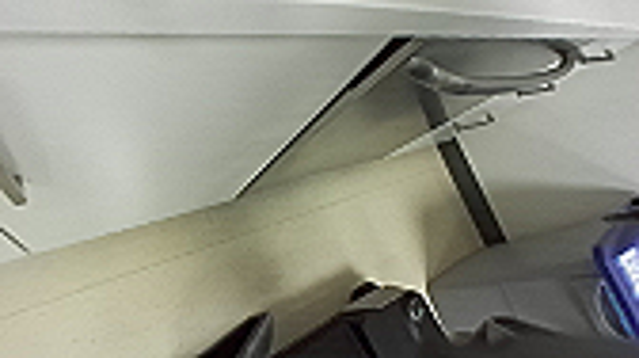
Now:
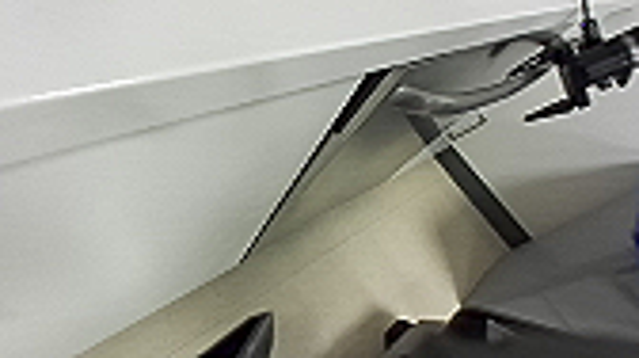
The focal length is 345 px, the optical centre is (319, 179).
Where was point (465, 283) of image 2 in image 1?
[436, 265]
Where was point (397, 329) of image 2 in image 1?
[364, 288]
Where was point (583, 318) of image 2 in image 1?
[531, 313]
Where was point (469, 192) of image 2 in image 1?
[461, 186]
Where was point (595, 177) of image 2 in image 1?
[579, 195]
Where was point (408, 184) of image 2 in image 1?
[406, 166]
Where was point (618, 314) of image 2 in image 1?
[561, 314]
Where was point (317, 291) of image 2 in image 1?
[300, 241]
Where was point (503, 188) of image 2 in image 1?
[494, 190]
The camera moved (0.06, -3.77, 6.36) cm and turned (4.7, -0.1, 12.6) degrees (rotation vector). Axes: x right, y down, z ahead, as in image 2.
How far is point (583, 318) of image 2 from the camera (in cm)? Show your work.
Match in image 1: (531, 313)
Lens distortion: small
Corrected for the turn = (531, 313) rotated by (-4.7, 0.1, -12.6) degrees = (566, 295)
Shift in y = 295 - 318 = -23 px
Pixels from centre = 295 - 179 = 116 px
Depth = (focal length · move down - pixels from centre · move ahead) / shift = (345 · (-3.77) - 116 · 6.36) / (-23) = (-1300.65 - 737.76) / (-23) = -2038.41 / (-23) = 88.6 cm
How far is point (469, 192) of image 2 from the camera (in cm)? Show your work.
Match in image 1: (461, 186)
Lens distortion: small
Corrected for the turn = (461, 186) rotated by (-4.7, 0.1, -12.6) degrees = (463, 183)
Shift in y = 183 - 192 = -9 px, too small to triangulate
Depth by eye ≈ 158.8 cm
